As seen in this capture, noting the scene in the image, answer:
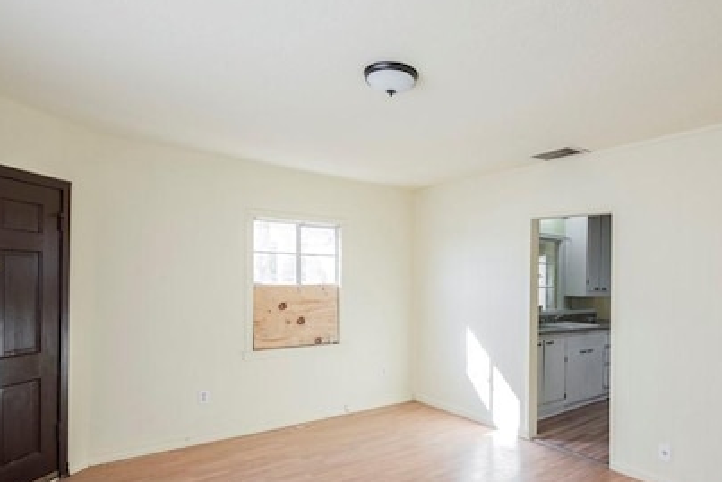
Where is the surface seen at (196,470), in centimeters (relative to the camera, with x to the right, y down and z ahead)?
(-123, 176, 356)

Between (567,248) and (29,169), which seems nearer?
(29,169)

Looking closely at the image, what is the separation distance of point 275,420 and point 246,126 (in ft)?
9.06

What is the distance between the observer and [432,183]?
17.4 feet

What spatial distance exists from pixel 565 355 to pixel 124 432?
425cm

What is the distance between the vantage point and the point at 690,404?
2.89m

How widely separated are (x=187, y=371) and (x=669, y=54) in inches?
161

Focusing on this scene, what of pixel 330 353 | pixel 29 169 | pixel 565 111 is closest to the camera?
pixel 565 111

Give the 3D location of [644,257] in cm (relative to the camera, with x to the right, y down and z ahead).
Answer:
(213, 12, 326)

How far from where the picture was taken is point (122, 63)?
8.44 ft

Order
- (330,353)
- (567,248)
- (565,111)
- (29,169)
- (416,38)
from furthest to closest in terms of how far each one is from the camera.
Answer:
(567,248)
(330,353)
(29,169)
(565,111)
(416,38)

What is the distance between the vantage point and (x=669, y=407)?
3.01m

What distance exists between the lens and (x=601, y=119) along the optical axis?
2949 mm

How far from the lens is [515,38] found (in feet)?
6.75

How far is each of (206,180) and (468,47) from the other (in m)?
2.88

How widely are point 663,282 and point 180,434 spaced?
4079 mm

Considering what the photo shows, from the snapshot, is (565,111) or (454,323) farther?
(454,323)

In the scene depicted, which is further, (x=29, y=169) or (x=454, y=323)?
(x=454, y=323)

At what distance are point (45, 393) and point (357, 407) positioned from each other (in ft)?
9.21

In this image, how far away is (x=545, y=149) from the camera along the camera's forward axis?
12.1 ft

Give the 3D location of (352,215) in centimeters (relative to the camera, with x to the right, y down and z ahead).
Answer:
(-6, -25, 518)

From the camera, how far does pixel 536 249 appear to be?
14.0 feet

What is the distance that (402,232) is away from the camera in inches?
219
